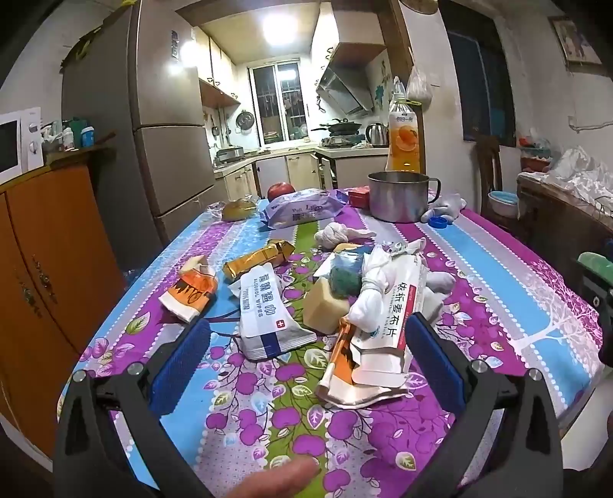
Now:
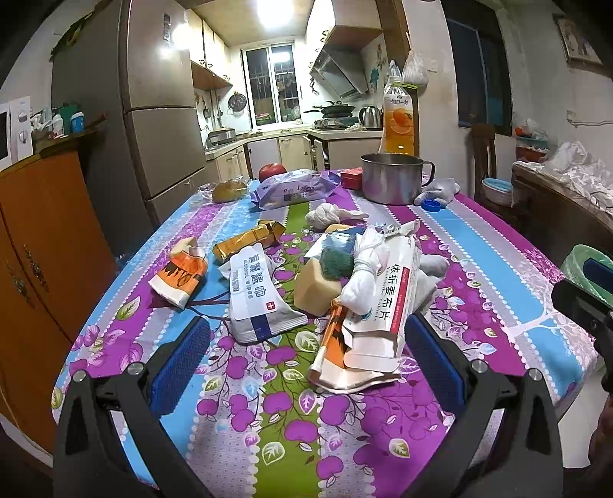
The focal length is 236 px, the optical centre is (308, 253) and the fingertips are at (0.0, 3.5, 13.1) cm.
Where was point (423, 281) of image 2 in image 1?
[430, 298]
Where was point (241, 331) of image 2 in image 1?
[251, 348]
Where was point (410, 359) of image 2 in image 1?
[417, 374]
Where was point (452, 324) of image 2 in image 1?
[459, 339]
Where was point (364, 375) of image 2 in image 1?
[371, 391]
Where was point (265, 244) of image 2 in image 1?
[274, 263]
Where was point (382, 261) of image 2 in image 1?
[389, 279]
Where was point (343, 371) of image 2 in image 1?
[351, 387]
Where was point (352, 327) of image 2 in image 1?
[360, 344]
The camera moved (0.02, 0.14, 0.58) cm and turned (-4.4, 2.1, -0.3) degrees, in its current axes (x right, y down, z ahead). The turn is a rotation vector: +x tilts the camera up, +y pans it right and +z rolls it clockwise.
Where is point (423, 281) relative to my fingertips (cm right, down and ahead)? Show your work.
Match in image 1: (430, 298)
Lens distortion: too large to triangulate
Estimated depth ≈ 19.9 cm
Right of the camera ≈ 10.7 cm
Down from the camera ≈ 2.6 cm
Offset = (right, down, depth) - fingertips = (10.7, 2.6, 19.9) - (0.0, 3.5, 13.1) = (10.7, -0.9, 6.8) cm
Between the fingers? no
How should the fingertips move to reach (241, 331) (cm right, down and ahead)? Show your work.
Match in image 1: (251, 348)
Lens distortion: small
Corrected for the turn = (251, 348) rotated by (4.4, -2.1, 0.3) degrees = (243, 328)
Shift in y = 328 - 331 = -3 px, too small to triangulate
Estimated depth ≈ 20.5 cm
Right of the camera ≈ -6.2 cm
Down from the camera ≈ 7.3 cm
Offset = (right, down, depth) - fingertips = (-6.2, 7.3, 20.5) - (0.0, 3.5, 13.1) = (-6.2, 3.8, 7.4) cm
Between the fingers? no
